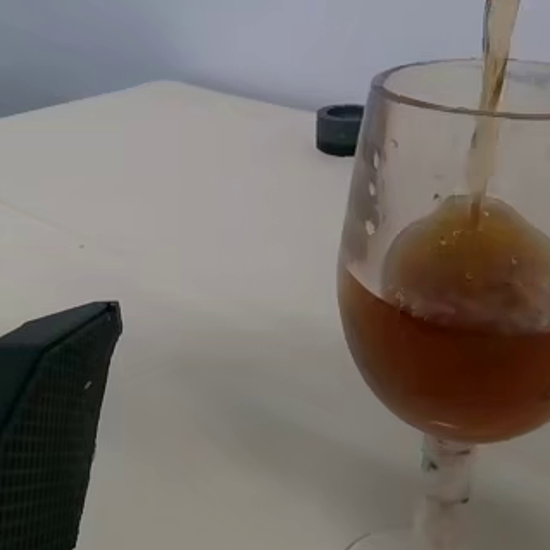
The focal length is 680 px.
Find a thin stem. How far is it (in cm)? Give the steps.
Location: (437, 530)
Endpoints: (415, 521), (462, 527)
Size in the image = sqrt((462 - 415)**2 + (527 - 521)**2) = 47 px
Real size ~ 1.8 cm
Depth = focal length * real size / size in the image = 680 * 1.8 / 47 = 26.0 cm
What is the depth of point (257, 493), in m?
0.27
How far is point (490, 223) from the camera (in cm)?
15.4
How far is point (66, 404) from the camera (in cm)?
8.0
